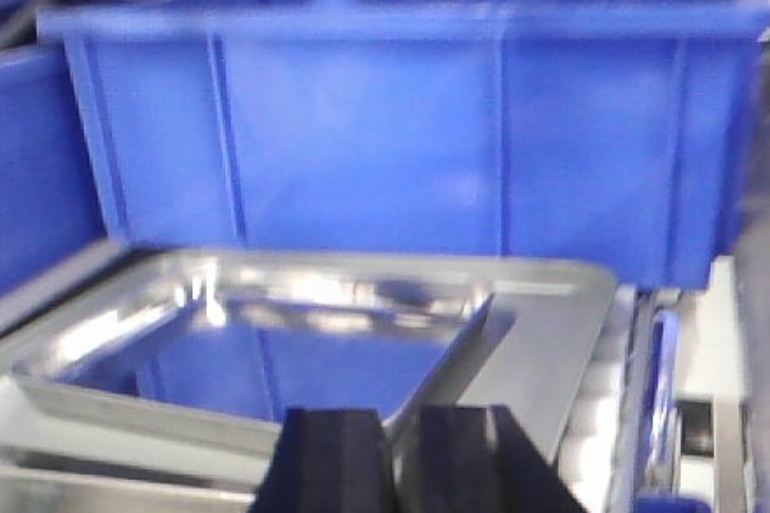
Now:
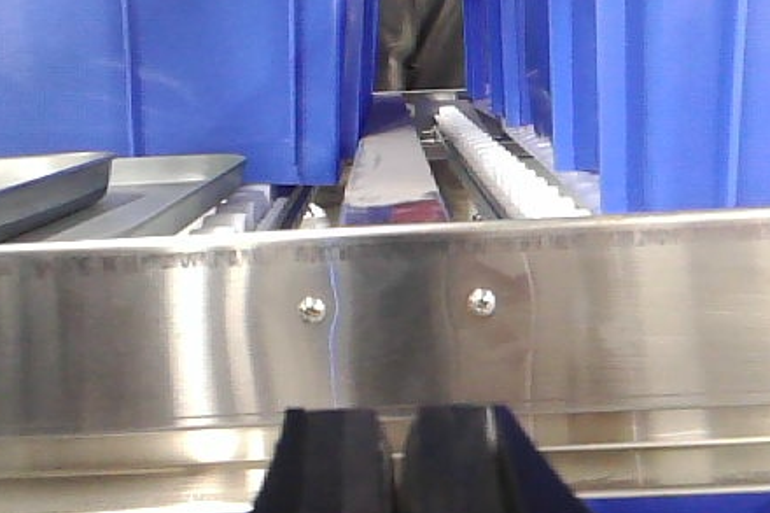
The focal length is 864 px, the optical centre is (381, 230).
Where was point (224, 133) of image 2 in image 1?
[591, 239]
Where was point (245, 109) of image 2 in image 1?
[615, 217]
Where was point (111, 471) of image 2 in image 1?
out of view
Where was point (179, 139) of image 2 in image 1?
[544, 242]
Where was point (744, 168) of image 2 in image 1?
out of view
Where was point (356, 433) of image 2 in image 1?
on the gripper
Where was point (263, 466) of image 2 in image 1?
out of view
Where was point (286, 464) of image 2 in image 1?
on the gripper
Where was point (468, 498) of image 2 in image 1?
on the gripper
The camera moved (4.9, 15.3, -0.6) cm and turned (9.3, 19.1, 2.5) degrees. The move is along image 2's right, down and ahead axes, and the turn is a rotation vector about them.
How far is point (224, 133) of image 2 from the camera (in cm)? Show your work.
In image 1: (591, 239)
Lens distortion: small
Without the rotation = (591, 239) rotated by (-9.3, -19.1, -2.5) degrees = (302, 377)
Parallax in y = 377 - 133 = 244 px
Pixels from centre = 377 - 230 = 147 px
Depth = (focal length × move down - pixels from centre × move ahead) / parallax = (864 × 15.3 - 147 × (-0.6)) / 244 = (13219.2 - (-88.2)) / 244 = 13307.4 / 244 = 54.5 cm
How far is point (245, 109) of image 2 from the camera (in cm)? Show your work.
In image 1: (615, 217)
Lens distortion: small
Without the rotation = (615, 217) rotated by (-9.3, -19.1, -2.5) degrees = (324, 354)
Parallax in y = 354 - 109 = 245 px
Pixels from centre = 354 - 230 = 124 px
Depth = (focal length × move down - pixels from centre × move ahead) / parallax = (864 × 15.3 - 124 × (-0.6)) / 245 = (13219.2 - (-74.4)) / 245 = 13293.6 / 245 = 54.3 cm
